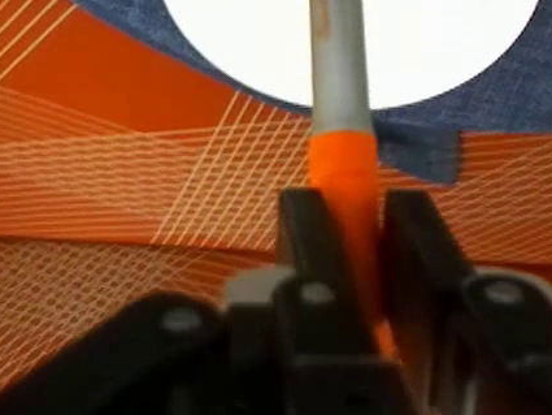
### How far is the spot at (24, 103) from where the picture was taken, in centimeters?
98 centimeters

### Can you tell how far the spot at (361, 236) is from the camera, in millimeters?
172 millimeters

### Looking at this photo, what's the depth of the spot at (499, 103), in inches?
21 inches

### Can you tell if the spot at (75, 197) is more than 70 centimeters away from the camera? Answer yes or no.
Yes

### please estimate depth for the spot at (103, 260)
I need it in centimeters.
115 centimeters

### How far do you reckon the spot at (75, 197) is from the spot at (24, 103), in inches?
6 inches

